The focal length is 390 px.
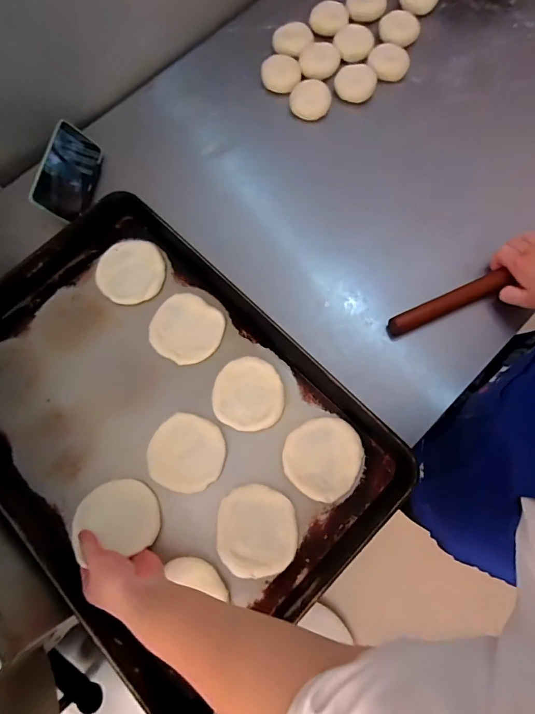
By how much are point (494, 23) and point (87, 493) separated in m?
1.08

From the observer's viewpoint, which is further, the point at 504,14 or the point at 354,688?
the point at 504,14

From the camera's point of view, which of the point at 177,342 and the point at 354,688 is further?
the point at 177,342

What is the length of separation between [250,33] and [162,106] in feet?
0.80

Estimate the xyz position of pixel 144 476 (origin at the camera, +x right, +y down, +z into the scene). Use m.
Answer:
(-0.166, 0.161, 0.526)

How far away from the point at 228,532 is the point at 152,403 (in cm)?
20.4

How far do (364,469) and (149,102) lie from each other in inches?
28.42

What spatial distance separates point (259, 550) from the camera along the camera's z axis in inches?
18.93

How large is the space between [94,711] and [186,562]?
1.532ft

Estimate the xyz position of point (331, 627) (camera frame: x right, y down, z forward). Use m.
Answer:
(0.173, 0.737, 1.067)

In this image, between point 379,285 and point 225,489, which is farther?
point 379,285

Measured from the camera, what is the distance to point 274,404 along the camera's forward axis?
53.4 centimetres

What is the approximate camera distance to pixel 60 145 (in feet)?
2.10

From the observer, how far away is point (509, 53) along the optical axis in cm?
73.3

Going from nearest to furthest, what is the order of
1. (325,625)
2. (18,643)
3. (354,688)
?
1. (354,688)
2. (18,643)
3. (325,625)

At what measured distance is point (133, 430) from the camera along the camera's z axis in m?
0.55

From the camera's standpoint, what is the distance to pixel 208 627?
14.41 inches

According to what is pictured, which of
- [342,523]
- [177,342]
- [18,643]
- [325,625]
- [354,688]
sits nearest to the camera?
[354,688]

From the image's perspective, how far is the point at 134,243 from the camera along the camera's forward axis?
620 millimetres

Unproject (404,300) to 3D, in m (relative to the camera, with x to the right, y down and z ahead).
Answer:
(0.310, -0.128, 0.884)

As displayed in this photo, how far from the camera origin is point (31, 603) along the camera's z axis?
0.43 metres

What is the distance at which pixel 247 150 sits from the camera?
71.2 cm

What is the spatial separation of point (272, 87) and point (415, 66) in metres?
0.26
